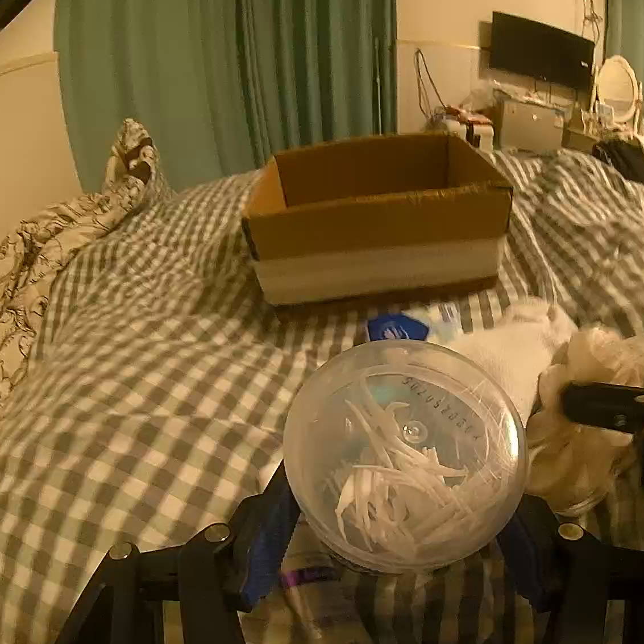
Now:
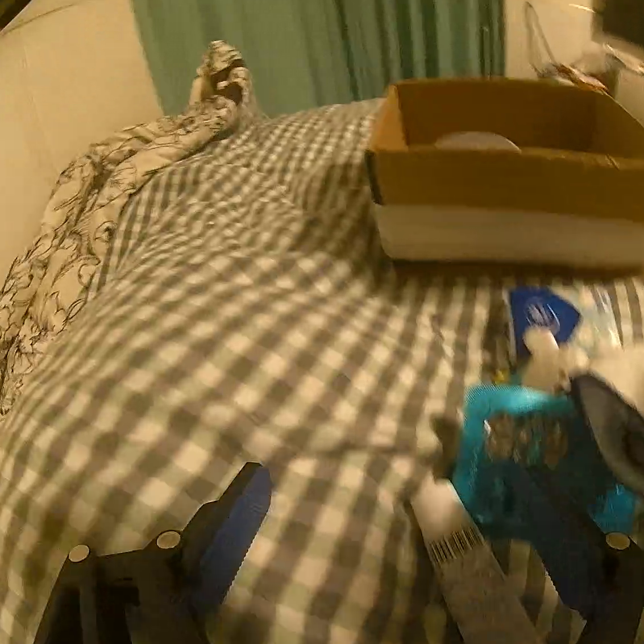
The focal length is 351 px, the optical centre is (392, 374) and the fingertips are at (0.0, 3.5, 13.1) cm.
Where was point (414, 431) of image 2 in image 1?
[283, 431]
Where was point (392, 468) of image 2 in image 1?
[271, 459]
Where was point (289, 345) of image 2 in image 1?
[191, 378]
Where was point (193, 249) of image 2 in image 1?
[116, 316]
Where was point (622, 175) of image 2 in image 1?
[453, 203]
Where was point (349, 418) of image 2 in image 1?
[238, 426]
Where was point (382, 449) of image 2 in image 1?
[263, 446]
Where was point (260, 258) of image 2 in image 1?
[168, 321]
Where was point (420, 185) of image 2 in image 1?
[284, 245]
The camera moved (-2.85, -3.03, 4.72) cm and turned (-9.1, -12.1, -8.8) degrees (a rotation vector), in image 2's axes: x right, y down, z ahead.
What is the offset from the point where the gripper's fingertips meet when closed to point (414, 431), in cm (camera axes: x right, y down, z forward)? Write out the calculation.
Same point in image 1: (283, 431)
Lens distortion: small
With the camera's turn undone = (283, 431) rotated by (9.1, 12.1, 8.8) degrees = (358, 363)
Disparity in y = 363 - 431 = -68 px
Pixels from centre = 363 - 374 = -11 px
Depth = (focal length × move down - pixels from centre × move ahead) / disparity = (351 × (-3.03) - (-11) × 4.72) / (-68) = (-1063.53 - (-51.92)) / (-68) = -1011.61 / (-68) = 14.9 cm
Right of the camera = (x - centre x) × depth / focal length = (414 - 392) × 14.9 / 351 = 0.9 cm
Down from the camera = (y - centre y) × depth / focal length = (431 - 374) × 14.9 / 351 = 2.4 cm
Offset = (right, down, depth) - fingertips = (0.9, 2.4, 14.9) - (0.0, 3.5, 13.1) = (0.9, -1.1, 1.8) cm
Between the fingers? no
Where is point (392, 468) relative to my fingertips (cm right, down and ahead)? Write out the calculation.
Same point in image 1: (271, 459)
Lens distortion: small
With the camera's turn undone = (271, 459) rotated by (9.1, 12.1, 8.8) degrees = (344, 386)
Disparity in y = 386 - 468 = -82 px
Pixels from centre = 386 - 374 = 12 px
Depth = (focal length × move down - pixels from centre × move ahead) / disparity = (351 × (-3.03) - 12 × 4.72) / (-82) = (-1063.53 - 56.64) / (-82) = -1120.17 / (-82) = 13.7 cm
Right of the camera = (x - centre x) × depth / focal length = (392 - 392) × 13.7 / 351 = 0.0 cm
Down from the camera = (y - centre y) × depth / focal length = (468 - 374) × 13.7 / 351 = 3.7 cm
Offset = (right, down, depth) - fingertips = (0.0, 3.7, 13.7) - (0.0, 3.5, 13.1) = (0.0, 0.2, 0.6) cm
Between the fingers? maybe
